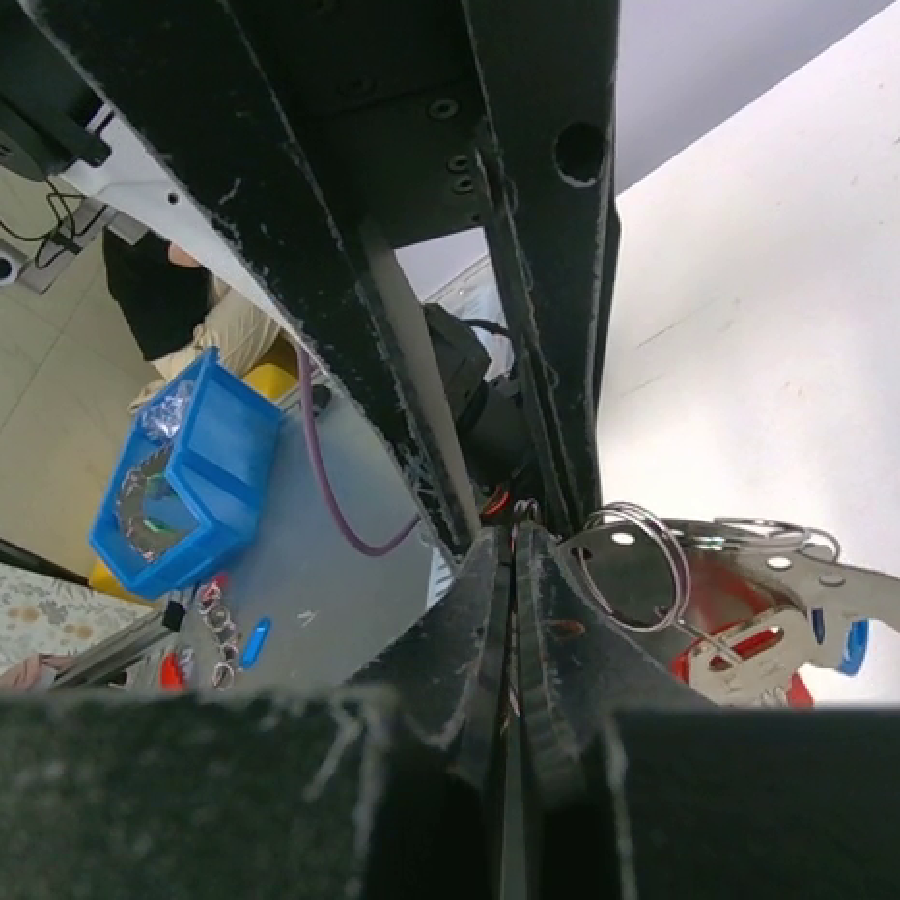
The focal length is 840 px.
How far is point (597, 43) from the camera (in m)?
0.11
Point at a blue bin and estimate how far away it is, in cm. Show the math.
Pixel: (217, 470)
Edges: (147, 598), (234, 377)
Size in pixels = sqrt((234 - 147)^2 + (598 - 377)^2) = 238 px
Physical size: about 25.7 cm
Distance = focal length * physical size / size in pixels = 840 * 25.7 / 238 = 90.7 cm
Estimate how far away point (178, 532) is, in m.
0.88
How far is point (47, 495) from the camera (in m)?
2.62
